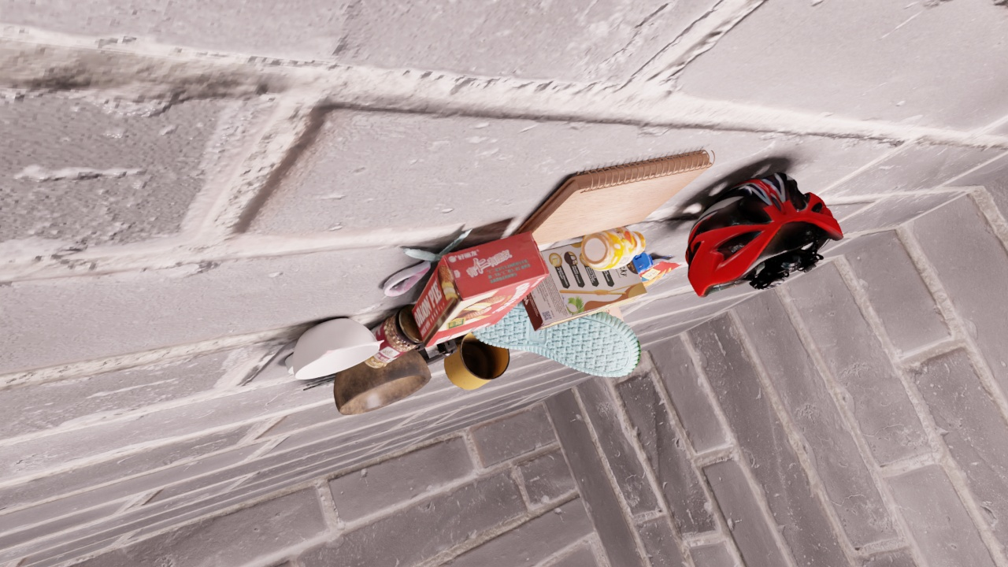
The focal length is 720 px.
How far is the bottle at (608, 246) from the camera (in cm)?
102.5
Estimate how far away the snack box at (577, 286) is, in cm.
104.1
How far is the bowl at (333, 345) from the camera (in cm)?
95.0
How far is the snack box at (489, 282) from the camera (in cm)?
91.0
